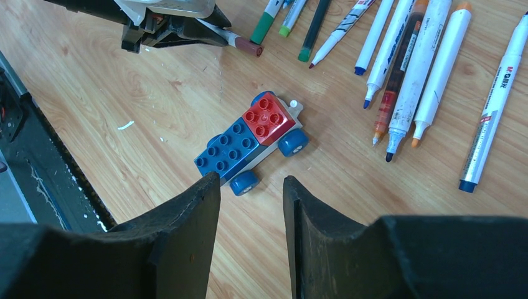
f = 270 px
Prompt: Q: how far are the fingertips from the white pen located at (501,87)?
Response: 18.8 centimeters

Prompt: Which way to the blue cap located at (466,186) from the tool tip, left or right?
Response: Right

